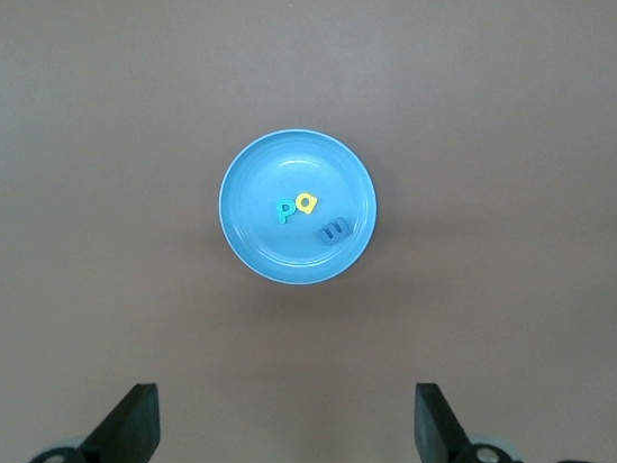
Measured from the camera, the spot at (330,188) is 0.558 m away.
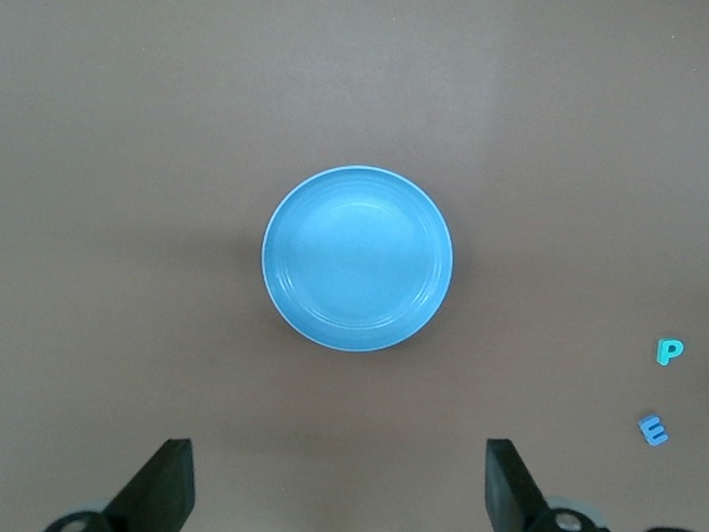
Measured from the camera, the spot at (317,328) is 0.538 m away.
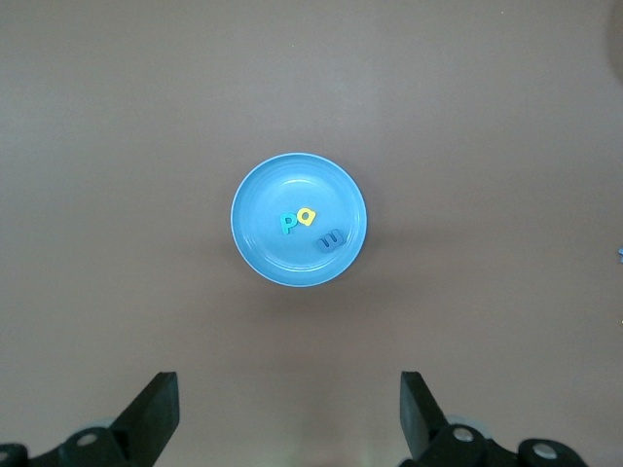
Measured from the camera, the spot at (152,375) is 0.635 m away.
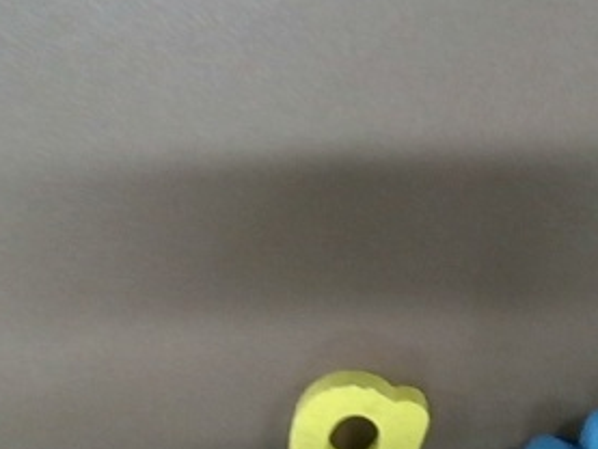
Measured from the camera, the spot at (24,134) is 0.160 m away.
